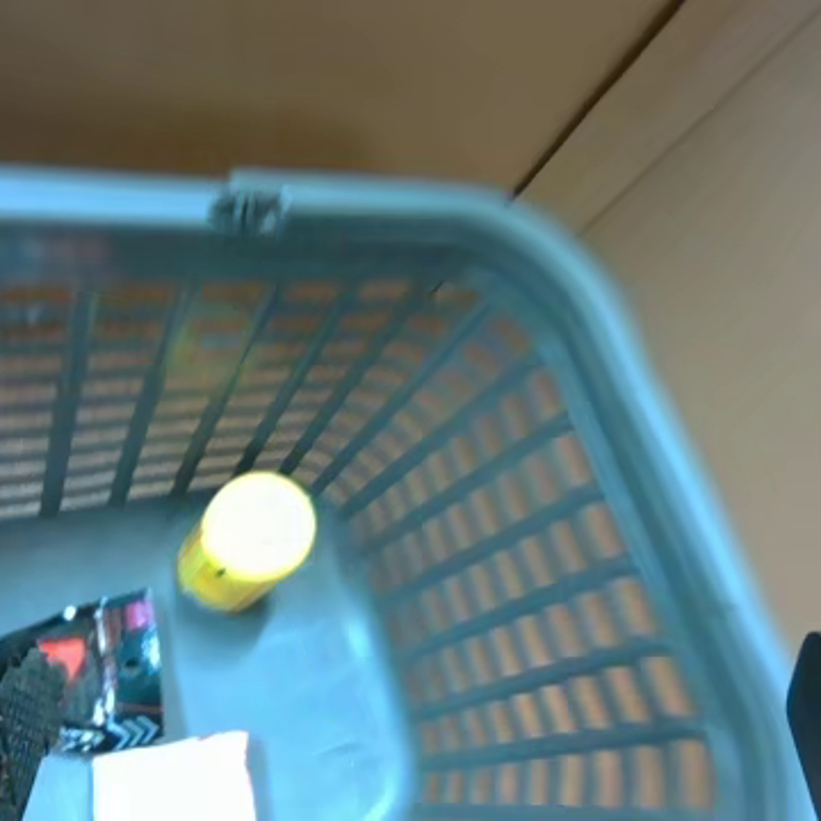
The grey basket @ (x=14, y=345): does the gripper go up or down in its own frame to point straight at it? down
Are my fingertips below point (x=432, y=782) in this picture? no
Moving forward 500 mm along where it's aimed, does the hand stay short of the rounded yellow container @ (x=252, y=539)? no
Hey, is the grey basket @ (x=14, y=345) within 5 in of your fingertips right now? no
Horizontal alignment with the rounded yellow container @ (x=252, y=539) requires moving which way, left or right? left
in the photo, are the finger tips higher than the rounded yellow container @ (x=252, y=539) no
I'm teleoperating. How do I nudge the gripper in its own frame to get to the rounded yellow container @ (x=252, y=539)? 91 mm left; 161 mm down; 251 mm forward
